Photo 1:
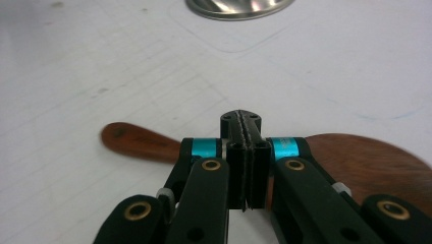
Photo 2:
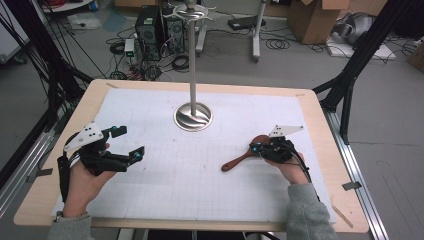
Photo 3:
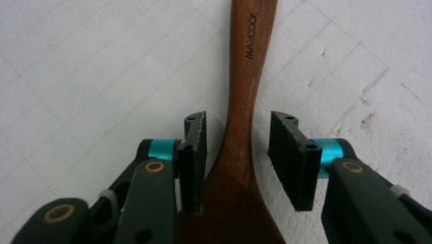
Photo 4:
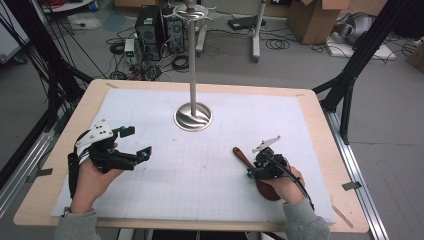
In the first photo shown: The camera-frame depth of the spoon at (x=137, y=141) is 16cm.
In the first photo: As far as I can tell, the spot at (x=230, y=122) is 9cm from the camera.
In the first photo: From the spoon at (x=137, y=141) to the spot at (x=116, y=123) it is 3cm.
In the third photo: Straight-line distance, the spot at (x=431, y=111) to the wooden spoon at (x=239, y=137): 10cm.
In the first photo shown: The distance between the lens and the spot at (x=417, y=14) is 22cm.
